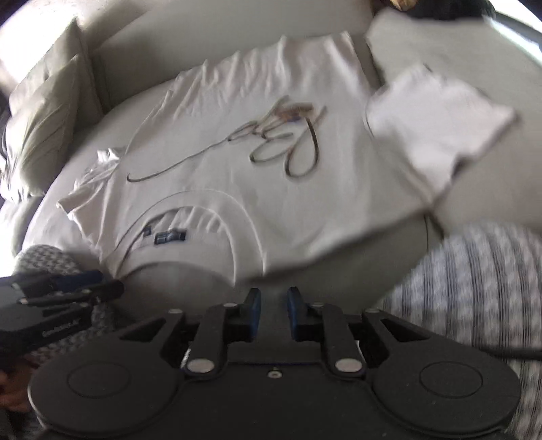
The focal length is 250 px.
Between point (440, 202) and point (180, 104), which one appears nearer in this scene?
point (440, 202)

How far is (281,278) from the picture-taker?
18.1 centimetres

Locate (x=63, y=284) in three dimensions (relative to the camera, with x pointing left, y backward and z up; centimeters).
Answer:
(18.8, -16.0, -4.4)

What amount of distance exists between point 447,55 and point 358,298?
35.5 cm

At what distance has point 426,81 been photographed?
232 millimetres

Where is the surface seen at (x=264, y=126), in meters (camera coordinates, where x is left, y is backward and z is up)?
(0.014, -0.282, 0.129)

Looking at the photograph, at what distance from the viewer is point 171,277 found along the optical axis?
201 millimetres

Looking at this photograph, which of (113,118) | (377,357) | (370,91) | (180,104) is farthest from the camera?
(113,118)

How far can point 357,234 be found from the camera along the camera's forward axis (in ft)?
0.581

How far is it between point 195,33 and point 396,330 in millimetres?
748

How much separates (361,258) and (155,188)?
23.3 cm

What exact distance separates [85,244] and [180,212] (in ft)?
0.527

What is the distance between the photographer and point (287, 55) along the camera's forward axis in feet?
1.349

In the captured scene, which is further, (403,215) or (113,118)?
(113,118)

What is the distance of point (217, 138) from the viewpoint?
295 millimetres

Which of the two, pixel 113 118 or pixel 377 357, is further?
pixel 113 118

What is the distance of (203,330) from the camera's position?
7.4 centimetres

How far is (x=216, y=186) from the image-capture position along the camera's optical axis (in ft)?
0.766

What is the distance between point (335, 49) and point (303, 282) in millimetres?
448

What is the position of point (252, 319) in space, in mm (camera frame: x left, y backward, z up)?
(9, -94, -33)

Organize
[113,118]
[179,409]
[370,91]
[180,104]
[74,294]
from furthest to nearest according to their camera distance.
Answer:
[113,118] → [180,104] → [370,91] → [74,294] → [179,409]

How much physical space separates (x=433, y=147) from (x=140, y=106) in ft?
2.072

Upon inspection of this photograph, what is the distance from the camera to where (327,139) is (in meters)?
0.237
